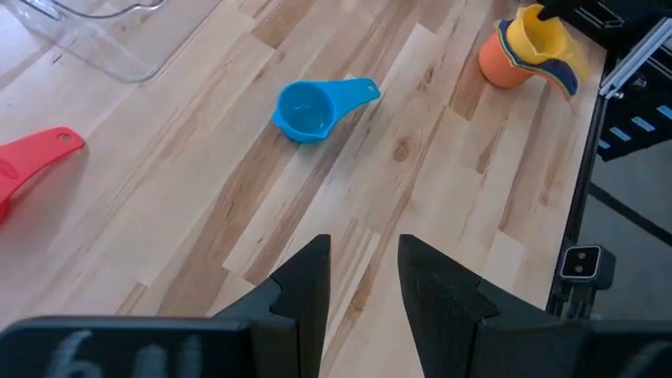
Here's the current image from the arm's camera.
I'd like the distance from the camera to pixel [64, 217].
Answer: 30.9 cm
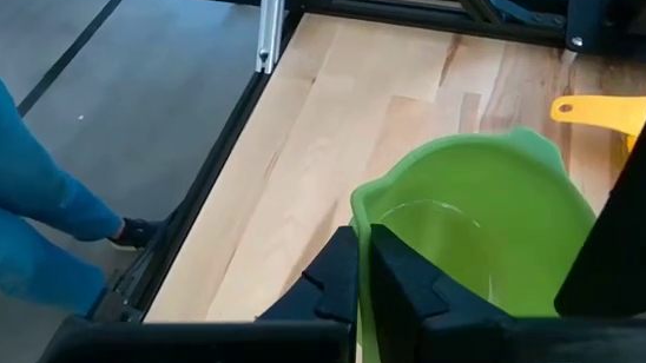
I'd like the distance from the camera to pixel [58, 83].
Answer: 170.6 cm
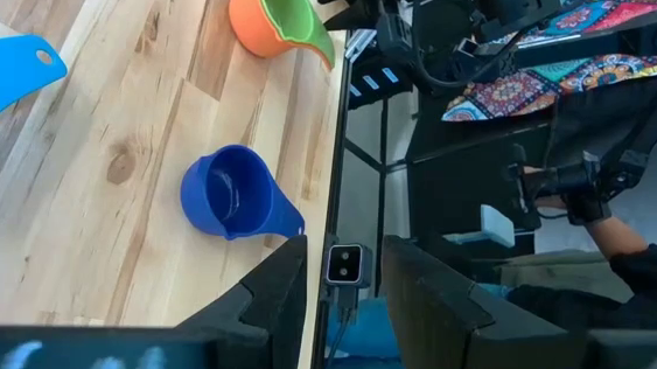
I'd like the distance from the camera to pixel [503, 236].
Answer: 132.7 cm
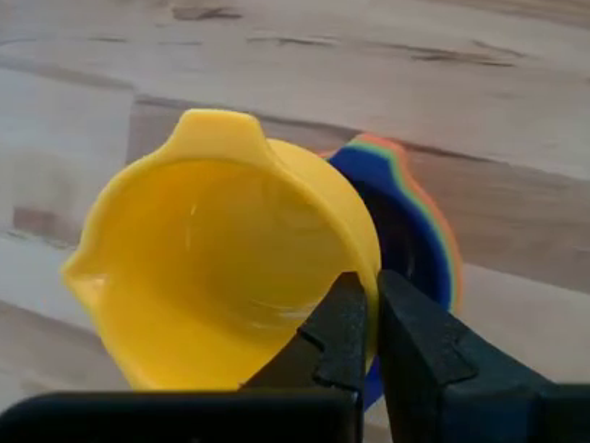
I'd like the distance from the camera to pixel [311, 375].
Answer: 6.1 cm
